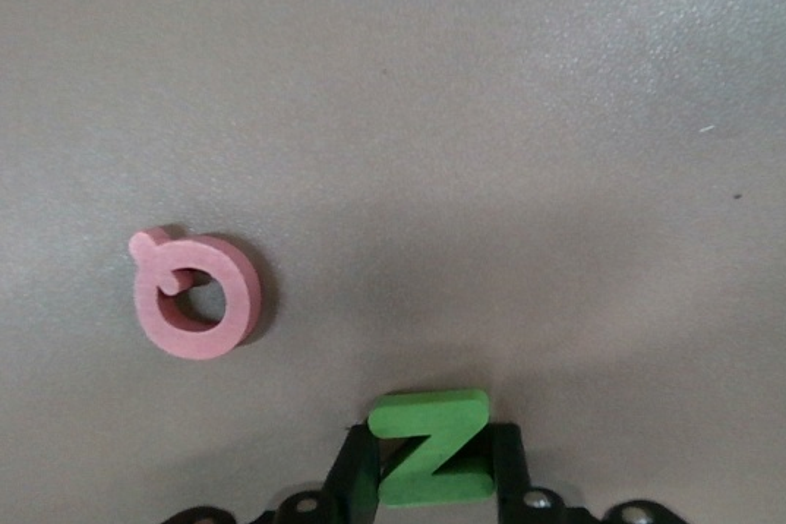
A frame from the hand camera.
Report the depth value at the pink letter at (167, 261). (in centimetres) Roughly is fine. Don't use digits.

fifteen centimetres

Would you mind estimating how wide the pink letter at (167, 261) is? (in centimetres) Roughly is fine. Don't use digits.

three centimetres

